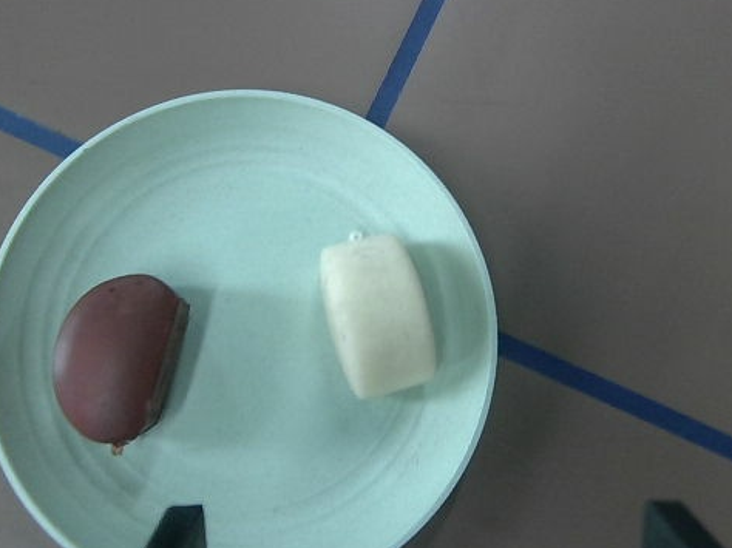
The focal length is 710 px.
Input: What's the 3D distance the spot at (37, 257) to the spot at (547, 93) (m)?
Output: Around 0.233 m
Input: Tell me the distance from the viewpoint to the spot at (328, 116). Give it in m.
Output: Around 0.294 m
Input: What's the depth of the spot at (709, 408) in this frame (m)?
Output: Around 0.311 m
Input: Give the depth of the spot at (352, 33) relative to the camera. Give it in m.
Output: Around 0.329 m
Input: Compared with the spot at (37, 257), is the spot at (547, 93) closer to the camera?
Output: No
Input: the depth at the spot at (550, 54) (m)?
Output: Around 0.334 m
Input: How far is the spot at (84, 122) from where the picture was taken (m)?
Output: Around 0.312 m
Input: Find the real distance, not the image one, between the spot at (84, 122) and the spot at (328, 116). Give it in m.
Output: Around 0.110 m
